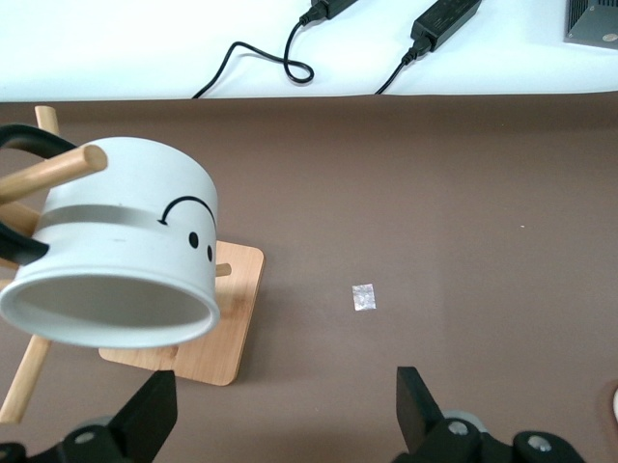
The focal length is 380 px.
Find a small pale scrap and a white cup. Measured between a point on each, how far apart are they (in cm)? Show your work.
Small pale scrap: at (363, 294), depth ≈ 44.0 cm
White cup: at (123, 277), depth ≈ 15.2 cm
Gap across the image ≈ 14.7 cm
Depth gap = 44.0 - 15.2 = 28.8 cm
Total distance = √(gap across the image² + depth gap²) = √(14.7² + 28.8²) = 32.3 cm
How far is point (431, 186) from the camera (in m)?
0.480
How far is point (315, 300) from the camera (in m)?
0.440
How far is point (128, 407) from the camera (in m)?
0.120
